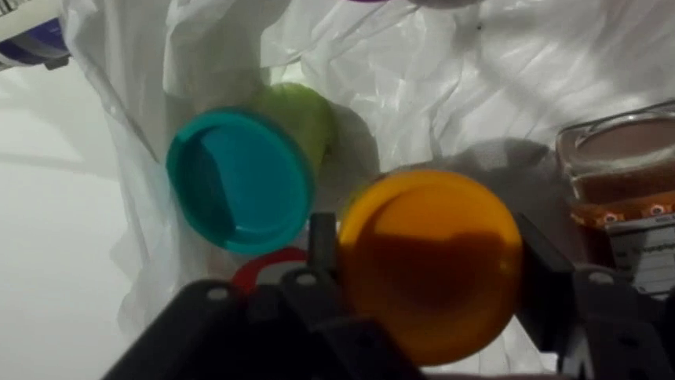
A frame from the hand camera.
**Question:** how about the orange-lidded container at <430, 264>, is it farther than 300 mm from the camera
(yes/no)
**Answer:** No.

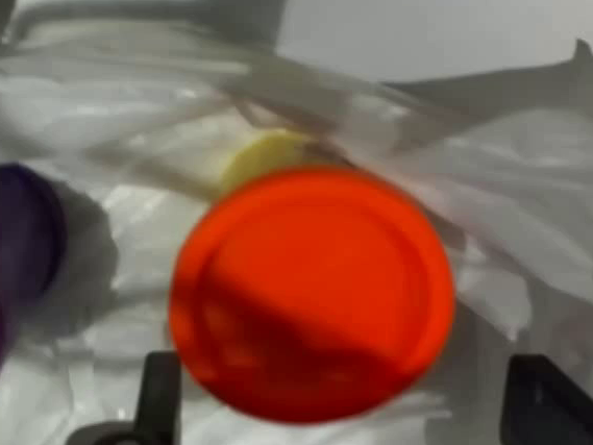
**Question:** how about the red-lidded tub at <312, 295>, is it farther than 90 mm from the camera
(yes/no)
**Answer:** Yes.

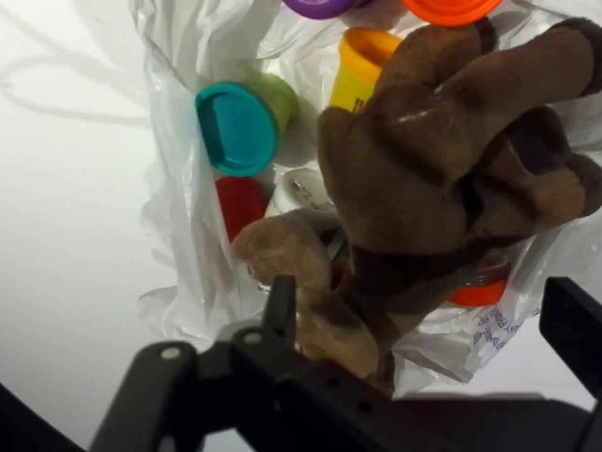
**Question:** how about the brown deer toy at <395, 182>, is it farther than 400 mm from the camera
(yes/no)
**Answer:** No.

